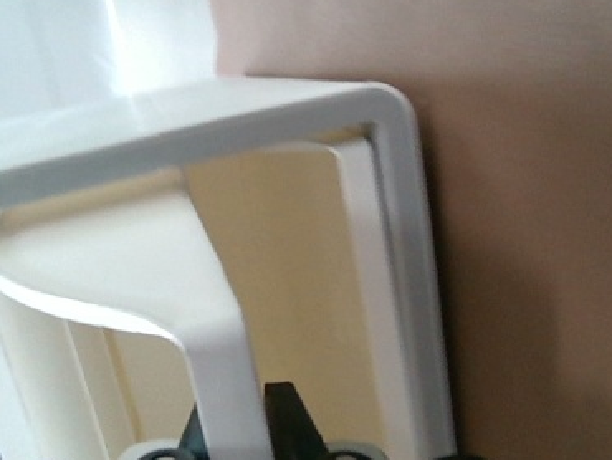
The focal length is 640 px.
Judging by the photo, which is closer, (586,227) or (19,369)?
(586,227)

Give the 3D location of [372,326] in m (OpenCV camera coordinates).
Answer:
(0.025, 0.036, 0.243)

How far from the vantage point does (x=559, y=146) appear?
0.157 meters

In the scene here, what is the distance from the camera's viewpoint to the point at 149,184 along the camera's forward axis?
0.697 feet

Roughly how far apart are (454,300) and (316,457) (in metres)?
0.125

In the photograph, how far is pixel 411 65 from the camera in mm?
226

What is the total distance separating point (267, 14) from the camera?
0.414 meters

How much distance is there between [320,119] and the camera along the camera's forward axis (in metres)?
0.206

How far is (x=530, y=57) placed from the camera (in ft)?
0.525

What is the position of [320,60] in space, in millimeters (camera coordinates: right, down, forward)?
(7, -87, 326)

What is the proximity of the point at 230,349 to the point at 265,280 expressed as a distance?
0.643ft

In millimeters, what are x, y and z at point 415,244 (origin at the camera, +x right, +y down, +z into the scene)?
(39, 5, 229)

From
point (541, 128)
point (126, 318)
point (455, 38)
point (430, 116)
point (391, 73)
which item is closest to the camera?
point (126, 318)

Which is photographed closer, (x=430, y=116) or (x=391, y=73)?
(x=430, y=116)

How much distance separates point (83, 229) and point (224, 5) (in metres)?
0.416

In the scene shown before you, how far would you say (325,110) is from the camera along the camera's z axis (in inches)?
8.09

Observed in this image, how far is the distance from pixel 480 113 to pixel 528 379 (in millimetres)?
82

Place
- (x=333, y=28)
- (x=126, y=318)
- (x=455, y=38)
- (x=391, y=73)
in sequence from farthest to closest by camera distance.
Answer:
(x=333, y=28) > (x=391, y=73) > (x=455, y=38) > (x=126, y=318)

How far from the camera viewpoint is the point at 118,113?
11.78 inches

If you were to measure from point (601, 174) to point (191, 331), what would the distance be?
0.097 metres

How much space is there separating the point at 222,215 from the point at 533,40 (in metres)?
0.187

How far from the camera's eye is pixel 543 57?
0.508 ft

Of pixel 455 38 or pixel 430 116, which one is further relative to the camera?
pixel 430 116
